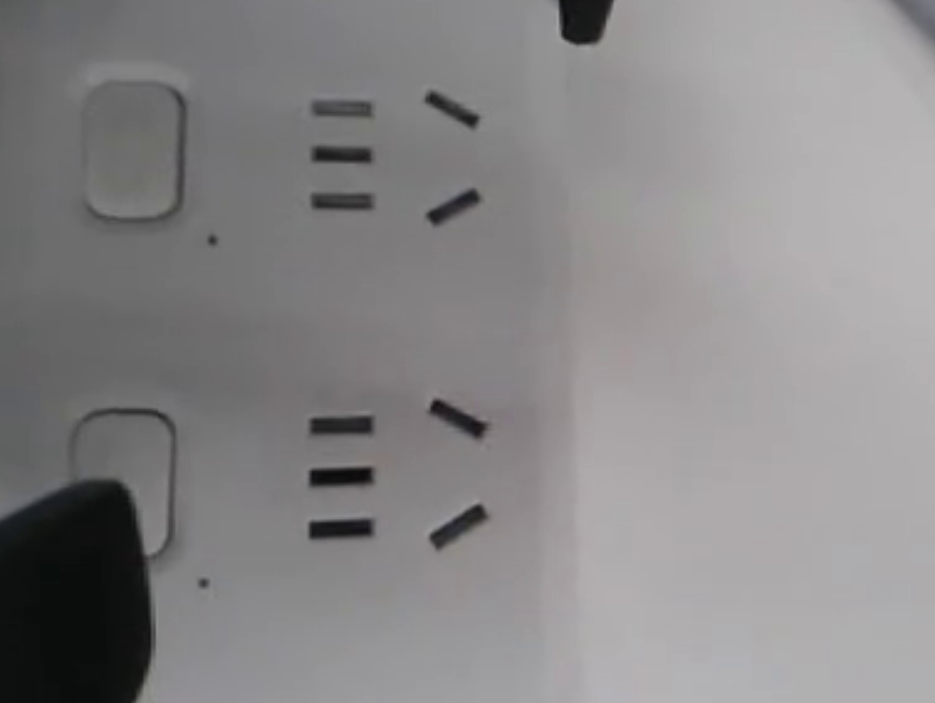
**Of the power strip near x=278, y=216 or the switch near x=134, y=122, which would a right-moving sweep hit last?
a. the power strip
b. the switch**
a

**On a centred gripper, which side is a bumper pad against the power strip near x=278, y=216 least needed, right or left?
a. right
b. left**
a

